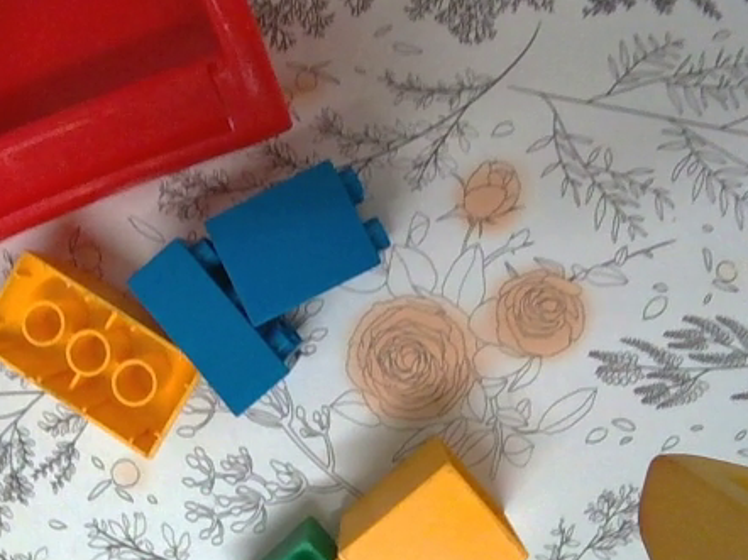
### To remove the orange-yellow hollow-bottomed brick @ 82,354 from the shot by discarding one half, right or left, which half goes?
left

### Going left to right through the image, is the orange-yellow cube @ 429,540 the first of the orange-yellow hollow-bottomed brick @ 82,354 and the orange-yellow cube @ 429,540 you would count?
no

